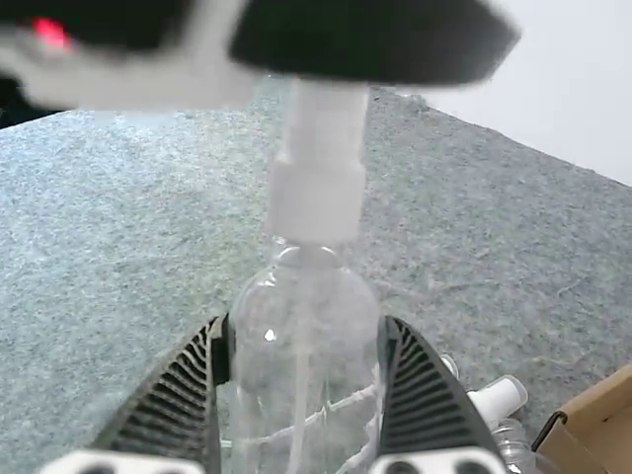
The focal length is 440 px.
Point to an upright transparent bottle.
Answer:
[304,317]

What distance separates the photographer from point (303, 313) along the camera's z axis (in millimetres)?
110

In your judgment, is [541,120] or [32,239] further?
[541,120]

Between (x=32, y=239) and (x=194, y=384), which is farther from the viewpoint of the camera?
(x=32, y=239)

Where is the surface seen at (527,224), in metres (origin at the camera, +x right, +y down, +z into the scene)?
(0.198, -0.013, 0.436)

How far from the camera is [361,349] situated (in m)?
0.115

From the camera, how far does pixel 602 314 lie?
1.166 feet

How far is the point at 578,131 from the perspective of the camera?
546 millimetres

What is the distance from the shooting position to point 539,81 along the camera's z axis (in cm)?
56.0

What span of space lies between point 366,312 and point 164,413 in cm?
5.3

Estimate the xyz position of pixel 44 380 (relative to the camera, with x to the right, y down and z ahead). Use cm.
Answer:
(-19.0, 9.7, 30.4)

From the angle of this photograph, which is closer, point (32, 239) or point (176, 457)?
point (176, 457)

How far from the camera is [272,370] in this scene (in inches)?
4.49

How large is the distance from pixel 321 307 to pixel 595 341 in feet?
1.027

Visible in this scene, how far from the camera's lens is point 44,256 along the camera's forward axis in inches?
15.54

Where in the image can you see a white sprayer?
(319, 188)

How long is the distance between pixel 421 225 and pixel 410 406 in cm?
35.4

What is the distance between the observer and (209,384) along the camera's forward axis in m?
0.098

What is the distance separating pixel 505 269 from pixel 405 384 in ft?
1.065
